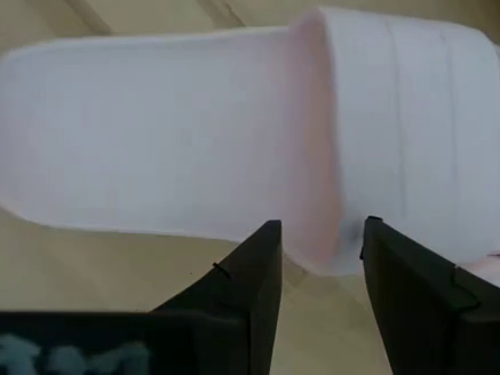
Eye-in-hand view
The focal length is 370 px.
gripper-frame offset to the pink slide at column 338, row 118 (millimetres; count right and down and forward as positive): [7, -30, 23]
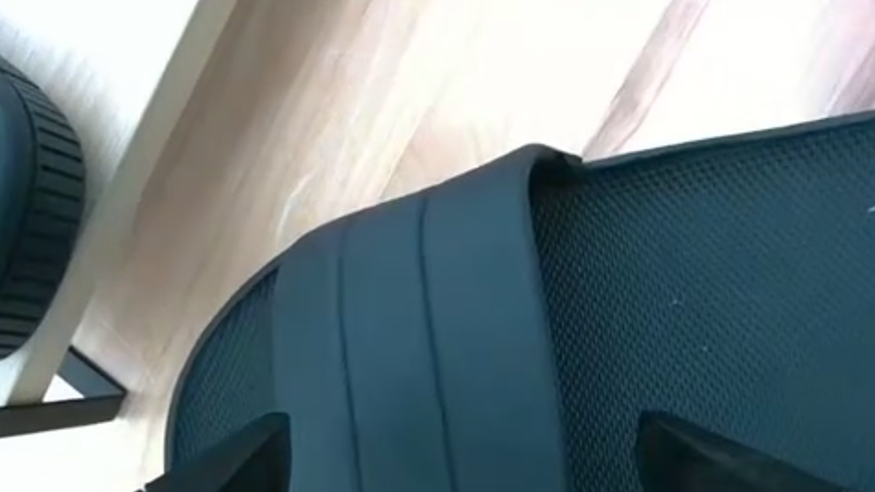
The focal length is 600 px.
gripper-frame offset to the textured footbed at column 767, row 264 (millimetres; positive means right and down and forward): [65, -26, 25]
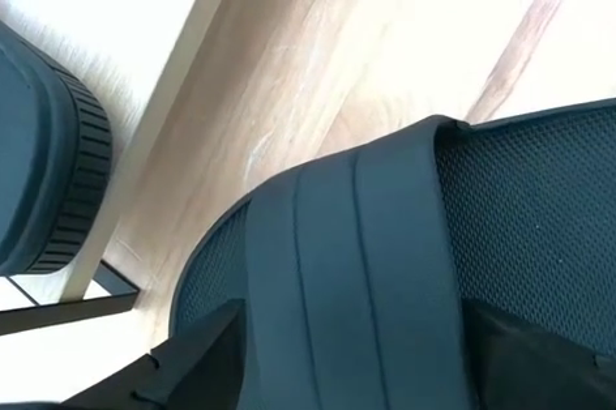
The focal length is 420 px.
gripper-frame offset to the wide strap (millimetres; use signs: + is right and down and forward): [1, -3, 0]
